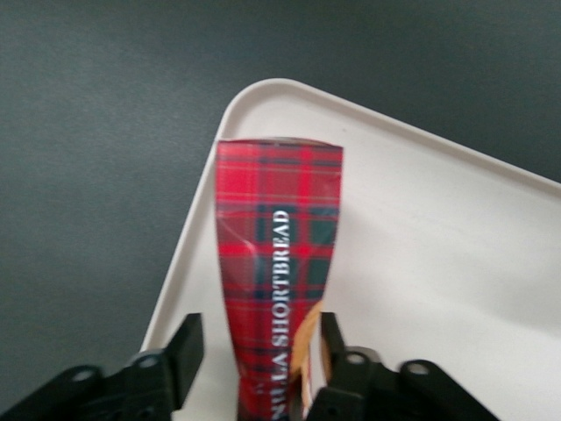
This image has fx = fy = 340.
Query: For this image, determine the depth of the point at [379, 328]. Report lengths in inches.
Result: 8.4
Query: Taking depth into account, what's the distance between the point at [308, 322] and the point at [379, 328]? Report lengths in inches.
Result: 4.8
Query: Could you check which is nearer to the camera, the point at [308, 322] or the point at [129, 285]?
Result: point at [308, 322]
